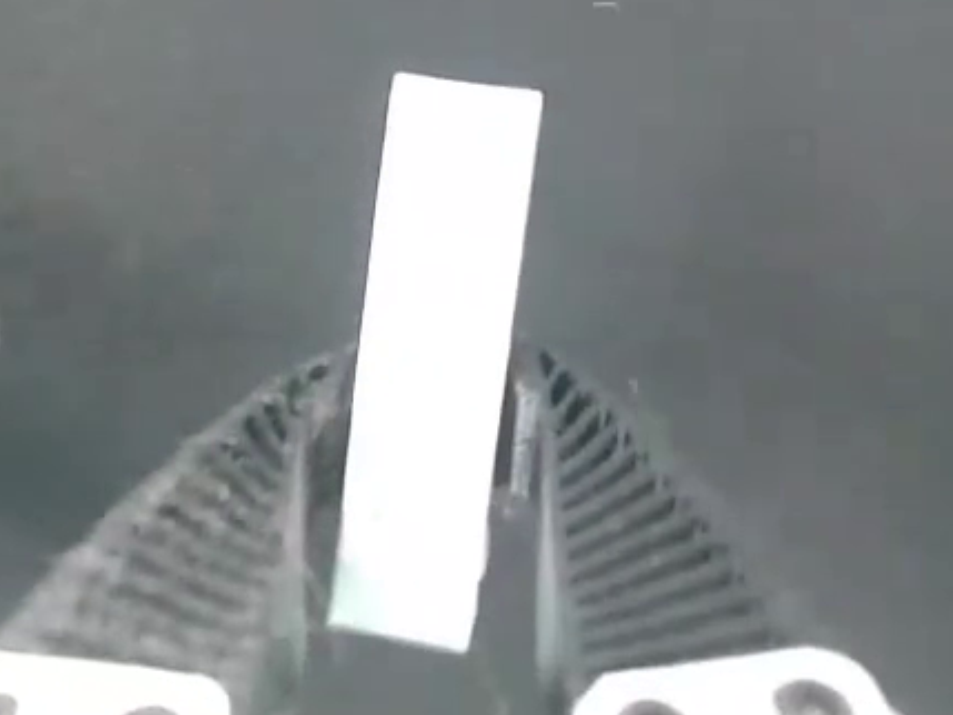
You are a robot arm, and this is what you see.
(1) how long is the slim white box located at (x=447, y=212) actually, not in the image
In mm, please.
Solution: 68 mm
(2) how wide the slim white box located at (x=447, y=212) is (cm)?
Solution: 1.8 cm
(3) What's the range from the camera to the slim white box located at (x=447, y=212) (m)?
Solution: 0.123 m
